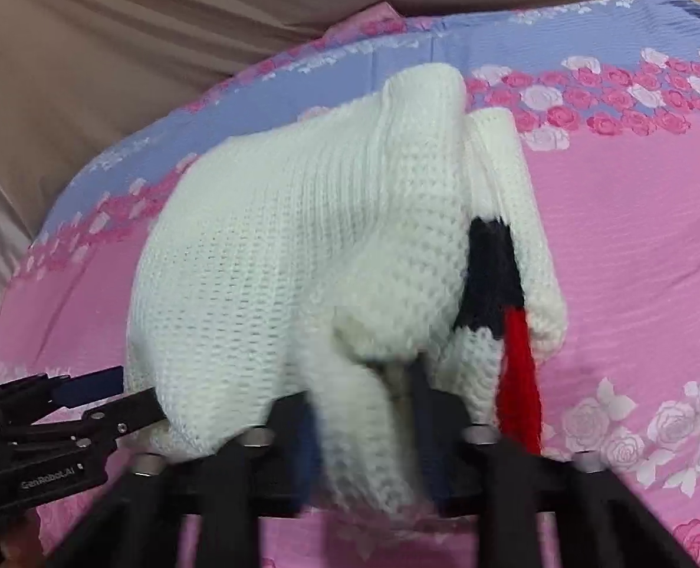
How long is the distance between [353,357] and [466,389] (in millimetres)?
40

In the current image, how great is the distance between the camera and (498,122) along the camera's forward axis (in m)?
0.209

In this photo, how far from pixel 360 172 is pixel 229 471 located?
5.28 inches

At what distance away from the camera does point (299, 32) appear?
48.7cm

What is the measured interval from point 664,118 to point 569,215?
153mm

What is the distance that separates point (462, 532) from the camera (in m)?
0.121

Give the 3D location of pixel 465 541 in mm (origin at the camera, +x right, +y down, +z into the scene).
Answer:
(46, 107, 118)

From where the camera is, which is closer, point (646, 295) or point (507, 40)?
point (646, 295)

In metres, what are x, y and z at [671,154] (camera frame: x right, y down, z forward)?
(0.227, -0.090, 0.172)

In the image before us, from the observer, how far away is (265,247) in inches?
6.62

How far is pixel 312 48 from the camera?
491 millimetres

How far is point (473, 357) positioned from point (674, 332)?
11.4 cm

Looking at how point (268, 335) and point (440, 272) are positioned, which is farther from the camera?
point (268, 335)

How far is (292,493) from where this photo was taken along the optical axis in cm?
6.9

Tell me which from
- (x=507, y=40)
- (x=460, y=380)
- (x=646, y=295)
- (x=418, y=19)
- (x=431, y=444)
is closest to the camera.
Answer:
(x=431, y=444)

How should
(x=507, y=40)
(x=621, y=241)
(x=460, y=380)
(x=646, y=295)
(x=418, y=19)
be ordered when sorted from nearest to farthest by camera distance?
(x=460, y=380), (x=646, y=295), (x=621, y=241), (x=507, y=40), (x=418, y=19)

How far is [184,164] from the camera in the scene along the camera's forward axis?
442 mm

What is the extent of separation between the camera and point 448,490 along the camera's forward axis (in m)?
0.067

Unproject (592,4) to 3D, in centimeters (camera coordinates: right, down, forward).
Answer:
(29.1, -34.0, 27.0)

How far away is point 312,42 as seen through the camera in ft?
1.624

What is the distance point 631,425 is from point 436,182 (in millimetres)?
135

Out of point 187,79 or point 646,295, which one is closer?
point 646,295

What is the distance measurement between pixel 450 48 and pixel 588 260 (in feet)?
0.971
